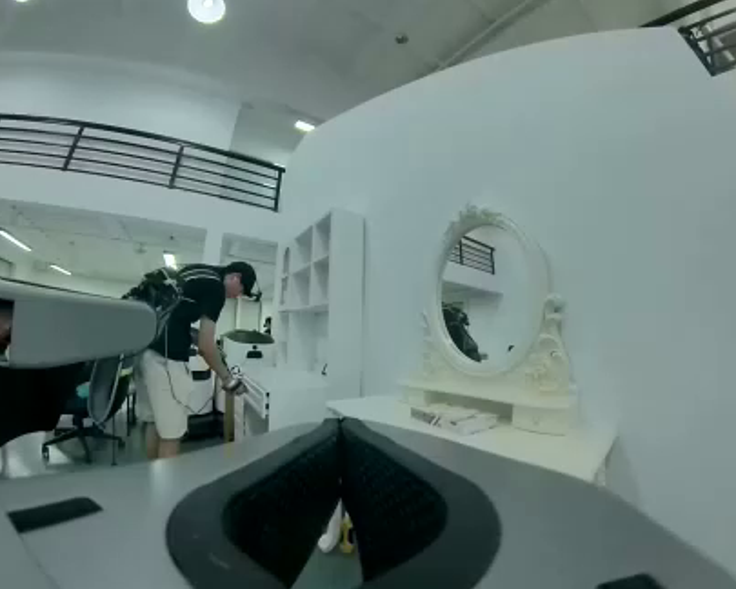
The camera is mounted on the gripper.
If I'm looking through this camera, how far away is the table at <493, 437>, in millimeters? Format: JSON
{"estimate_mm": 709}
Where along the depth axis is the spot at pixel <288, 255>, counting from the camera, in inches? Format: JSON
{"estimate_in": 93.9}
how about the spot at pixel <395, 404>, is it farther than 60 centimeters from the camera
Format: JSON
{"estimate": true}
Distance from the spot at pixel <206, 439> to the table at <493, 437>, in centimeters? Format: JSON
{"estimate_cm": 283.0}
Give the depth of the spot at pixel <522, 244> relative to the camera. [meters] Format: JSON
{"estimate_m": 0.958}
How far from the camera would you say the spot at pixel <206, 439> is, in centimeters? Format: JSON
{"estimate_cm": 237.5}
